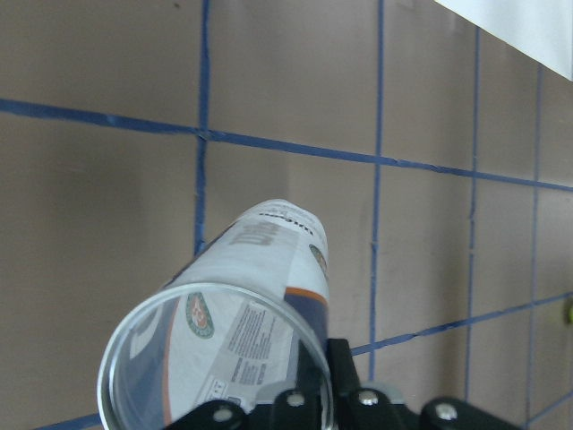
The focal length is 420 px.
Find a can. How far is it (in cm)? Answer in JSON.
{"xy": [224, 331], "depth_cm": 19.9}
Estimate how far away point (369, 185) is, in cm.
52.2
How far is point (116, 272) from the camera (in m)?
0.34
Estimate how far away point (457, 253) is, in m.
0.65
